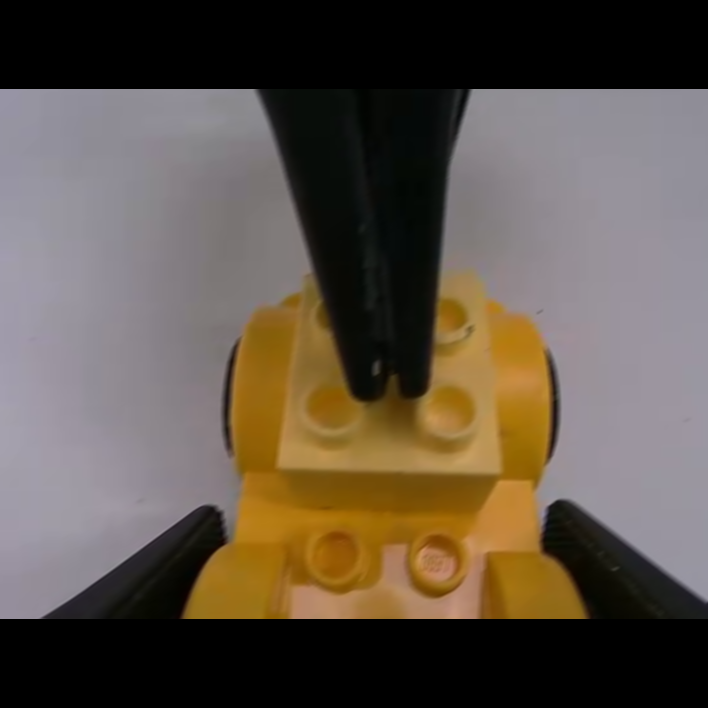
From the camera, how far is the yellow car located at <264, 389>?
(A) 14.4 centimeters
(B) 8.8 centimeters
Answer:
B
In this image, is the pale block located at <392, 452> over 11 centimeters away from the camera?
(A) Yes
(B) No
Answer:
B
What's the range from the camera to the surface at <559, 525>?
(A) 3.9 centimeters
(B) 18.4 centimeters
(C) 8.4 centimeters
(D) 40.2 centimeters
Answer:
C
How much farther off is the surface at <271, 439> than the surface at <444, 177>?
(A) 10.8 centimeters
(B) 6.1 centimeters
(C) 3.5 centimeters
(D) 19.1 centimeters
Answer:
C
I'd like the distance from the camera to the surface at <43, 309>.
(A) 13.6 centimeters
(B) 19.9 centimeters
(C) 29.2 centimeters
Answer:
A
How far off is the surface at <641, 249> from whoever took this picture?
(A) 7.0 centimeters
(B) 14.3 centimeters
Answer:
B
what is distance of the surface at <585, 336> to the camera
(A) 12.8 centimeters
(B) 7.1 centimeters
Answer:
A
